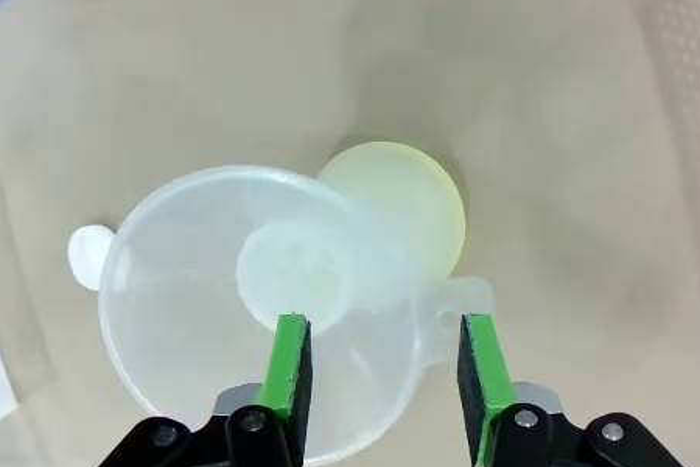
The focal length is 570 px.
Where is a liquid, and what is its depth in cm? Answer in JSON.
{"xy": [420, 200], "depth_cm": 32.6}
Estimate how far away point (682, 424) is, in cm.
32.5
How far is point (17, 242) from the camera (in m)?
0.458
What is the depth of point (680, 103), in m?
0.313
